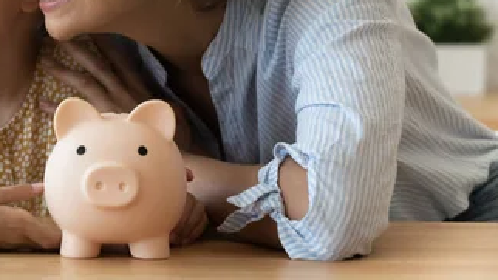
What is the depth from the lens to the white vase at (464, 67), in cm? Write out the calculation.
Edges: (461, 44), (461, 97)
Physical size parallel to the image plane ~ 12.8 cm
Apparent size = 97 - 44 = 53 px
Focal length ~ 1290 px
Depth = focal length * physical size / apparent size = 1290 * 12.8 / 53 = 311.5 cm
